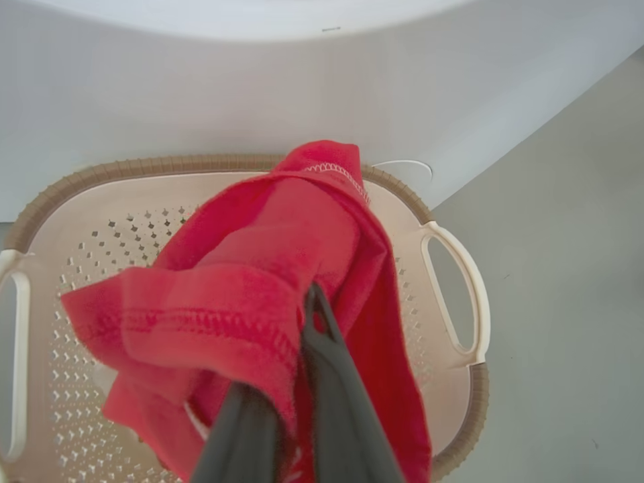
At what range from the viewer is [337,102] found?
0.733 feet

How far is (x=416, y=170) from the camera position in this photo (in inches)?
11.80

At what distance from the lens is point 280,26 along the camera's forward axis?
0.584 ft

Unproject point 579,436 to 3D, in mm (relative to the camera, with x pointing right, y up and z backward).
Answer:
(359, -271, -442)

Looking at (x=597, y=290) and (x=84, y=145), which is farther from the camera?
(x=597, y=290)

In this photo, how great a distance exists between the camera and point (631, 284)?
0.617m

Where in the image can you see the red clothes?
(241, 282)

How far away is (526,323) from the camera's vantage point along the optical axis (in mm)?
490

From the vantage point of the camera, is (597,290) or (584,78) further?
(597,290)

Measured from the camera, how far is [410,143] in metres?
0.266

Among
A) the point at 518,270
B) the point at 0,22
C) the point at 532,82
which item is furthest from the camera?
the point at 518,270

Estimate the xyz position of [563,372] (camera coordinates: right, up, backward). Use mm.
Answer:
(355, -193, -478)

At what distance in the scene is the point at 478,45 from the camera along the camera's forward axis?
193 millimetres

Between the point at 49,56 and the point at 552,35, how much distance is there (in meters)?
0.283

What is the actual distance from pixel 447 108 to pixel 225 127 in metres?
0.156

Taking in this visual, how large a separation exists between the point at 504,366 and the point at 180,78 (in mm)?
497

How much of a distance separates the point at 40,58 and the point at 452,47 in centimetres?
23.6

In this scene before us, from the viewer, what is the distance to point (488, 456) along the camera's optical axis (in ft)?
1.269
